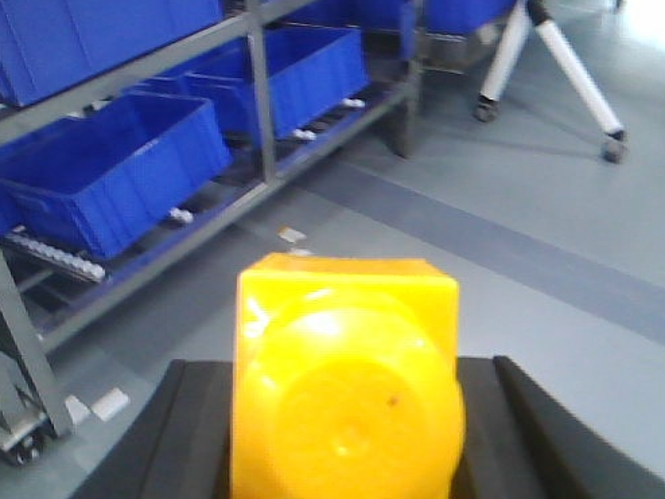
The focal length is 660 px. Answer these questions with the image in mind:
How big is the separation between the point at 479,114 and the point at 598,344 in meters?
1.10

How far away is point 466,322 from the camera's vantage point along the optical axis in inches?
62.80

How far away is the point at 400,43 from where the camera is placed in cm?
204.2

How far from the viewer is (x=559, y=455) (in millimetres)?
89

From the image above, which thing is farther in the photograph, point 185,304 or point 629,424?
point 185,304

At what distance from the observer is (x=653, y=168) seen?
2103 mm

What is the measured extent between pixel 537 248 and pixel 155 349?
1.03 m

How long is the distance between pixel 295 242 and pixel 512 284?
23.50 inches

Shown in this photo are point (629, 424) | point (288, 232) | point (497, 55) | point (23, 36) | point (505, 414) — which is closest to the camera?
point (505, 414)

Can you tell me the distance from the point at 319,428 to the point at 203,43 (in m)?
1.27

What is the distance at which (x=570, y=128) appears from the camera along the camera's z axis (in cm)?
231.5

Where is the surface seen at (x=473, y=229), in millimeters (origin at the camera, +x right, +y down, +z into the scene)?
(400, -58, 1888)

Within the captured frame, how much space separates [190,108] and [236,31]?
0.33 metres

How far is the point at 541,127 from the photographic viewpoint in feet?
7.65

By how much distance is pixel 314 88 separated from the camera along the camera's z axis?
1797 millimetres

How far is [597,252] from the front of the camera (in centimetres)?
178.9

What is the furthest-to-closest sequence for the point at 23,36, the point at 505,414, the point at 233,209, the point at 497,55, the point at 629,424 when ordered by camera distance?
1. the point at 497,55
2. the point at 233,209
3. the point at 629,424
4. the point at 23,36
5. the point at 505,414

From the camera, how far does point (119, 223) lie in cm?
140.0

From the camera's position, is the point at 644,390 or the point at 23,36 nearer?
the point at 23,36

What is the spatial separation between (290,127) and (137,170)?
1.563 ft

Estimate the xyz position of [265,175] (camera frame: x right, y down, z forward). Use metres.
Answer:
(-0.162, -0.180, 1.611)

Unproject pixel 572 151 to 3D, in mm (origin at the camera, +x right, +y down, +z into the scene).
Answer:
(795, -326, 2196)

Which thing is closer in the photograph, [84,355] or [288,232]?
[84,355]
